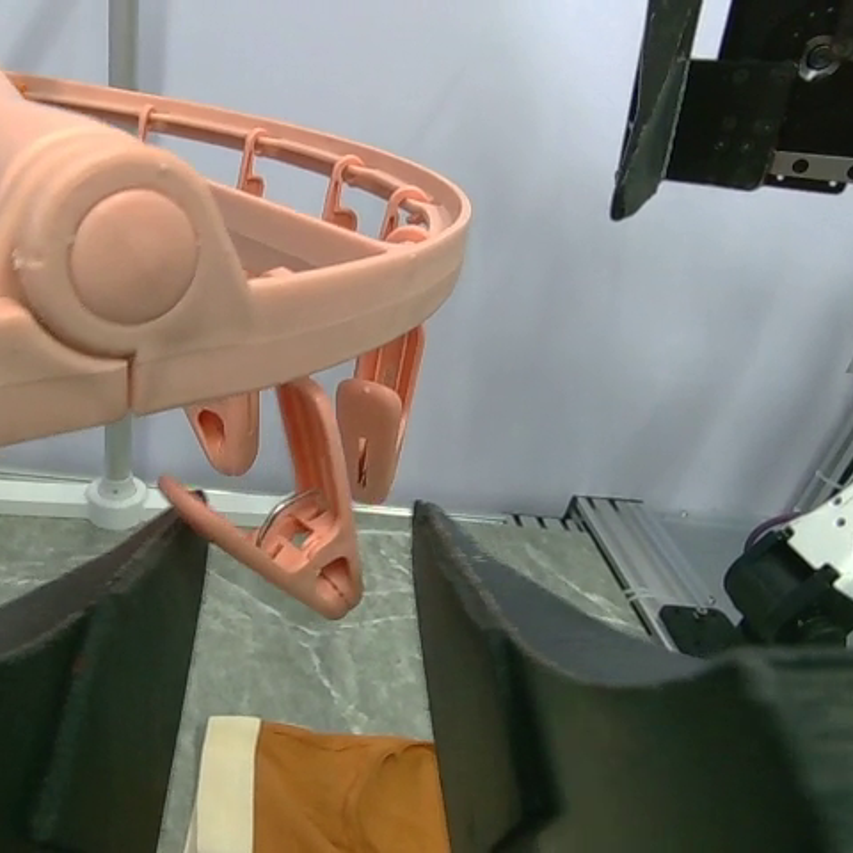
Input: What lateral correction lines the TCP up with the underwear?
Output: Left by 27 millimeters.
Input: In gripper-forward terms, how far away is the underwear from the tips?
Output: 25 millimeters.
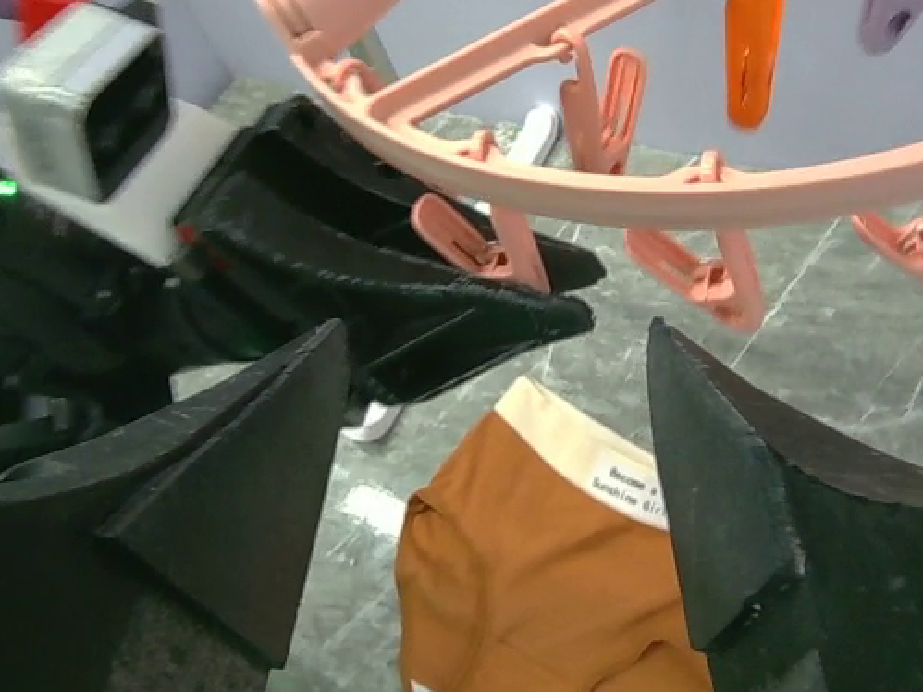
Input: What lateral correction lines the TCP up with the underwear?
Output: Right by 19 millimeters.
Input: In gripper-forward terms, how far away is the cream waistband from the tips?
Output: 151 millimeters.
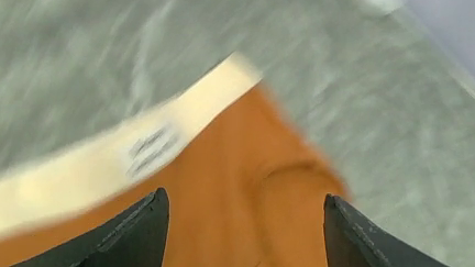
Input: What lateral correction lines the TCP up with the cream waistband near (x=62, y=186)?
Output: Left by 141 millimeters.
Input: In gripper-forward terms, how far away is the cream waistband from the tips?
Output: 96 millimeters.
